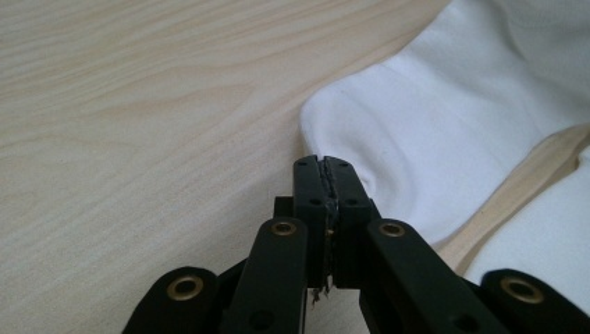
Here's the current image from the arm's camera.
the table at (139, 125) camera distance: 12.8 centimeters
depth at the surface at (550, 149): 14.9 centimeters
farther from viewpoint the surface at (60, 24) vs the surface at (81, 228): the surface at (60, 24)
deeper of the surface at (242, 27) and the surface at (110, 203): the surface at (242, 27)
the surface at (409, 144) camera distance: 12.6 centimeters
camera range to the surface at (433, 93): 14.6 centimeters
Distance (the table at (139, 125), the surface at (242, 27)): 7.6 centimeters
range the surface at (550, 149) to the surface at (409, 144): 8.2 centimeters
